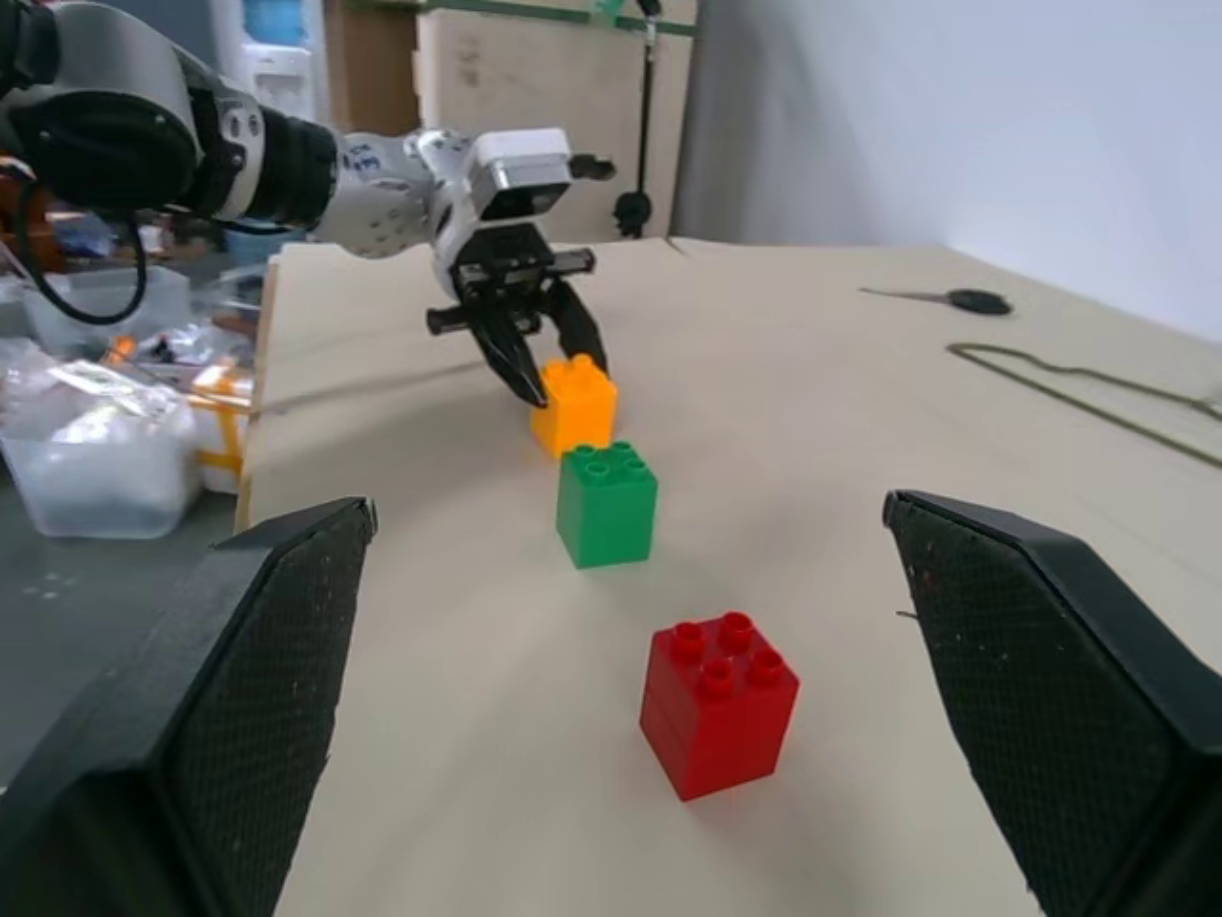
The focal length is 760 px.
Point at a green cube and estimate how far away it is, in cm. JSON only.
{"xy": [608, 488], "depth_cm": 28.8}
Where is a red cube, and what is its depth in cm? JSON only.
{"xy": [718, 686], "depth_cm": 19.5}
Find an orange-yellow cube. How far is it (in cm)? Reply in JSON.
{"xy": [579, 415], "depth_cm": 36.7}
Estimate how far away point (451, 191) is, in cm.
40.9
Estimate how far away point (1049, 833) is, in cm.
6.9
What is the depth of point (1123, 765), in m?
0.06
